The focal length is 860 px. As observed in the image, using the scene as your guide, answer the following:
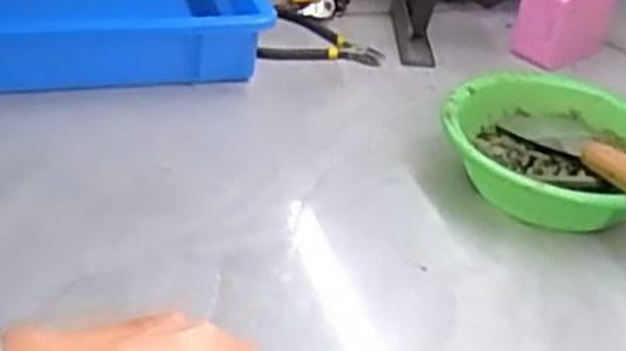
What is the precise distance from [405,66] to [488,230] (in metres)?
0.284

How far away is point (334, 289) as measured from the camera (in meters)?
0.634

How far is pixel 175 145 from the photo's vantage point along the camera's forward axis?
776mm

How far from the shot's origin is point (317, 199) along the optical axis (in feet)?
2.386

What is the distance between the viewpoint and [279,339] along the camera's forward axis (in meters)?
0.580

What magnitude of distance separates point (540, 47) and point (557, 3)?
0.055 metres

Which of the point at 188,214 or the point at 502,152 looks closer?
the point at 188,214

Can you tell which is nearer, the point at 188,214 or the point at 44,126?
the point at 188,214

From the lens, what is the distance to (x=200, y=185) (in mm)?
727

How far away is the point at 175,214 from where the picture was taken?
2.285ft

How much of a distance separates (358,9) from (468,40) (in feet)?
0.453

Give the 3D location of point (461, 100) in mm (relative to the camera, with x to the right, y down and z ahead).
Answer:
(134, -67, 778)

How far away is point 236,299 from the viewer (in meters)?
0.623

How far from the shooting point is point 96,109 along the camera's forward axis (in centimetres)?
82.2

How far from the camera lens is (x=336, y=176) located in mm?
762

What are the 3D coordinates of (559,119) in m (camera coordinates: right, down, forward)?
(0.233, -0.054, 0.820)

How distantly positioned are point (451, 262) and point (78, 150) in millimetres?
337

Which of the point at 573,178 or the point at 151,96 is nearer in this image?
the point at 573,178

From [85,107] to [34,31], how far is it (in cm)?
8.8

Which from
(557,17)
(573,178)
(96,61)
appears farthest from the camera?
(557,17)

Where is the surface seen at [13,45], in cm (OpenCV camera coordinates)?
(-27.2, -11.8, 77.5)

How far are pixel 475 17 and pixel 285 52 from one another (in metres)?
0.275

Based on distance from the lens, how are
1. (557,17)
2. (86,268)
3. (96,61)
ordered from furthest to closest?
(557,17), (96,61), (86,268)
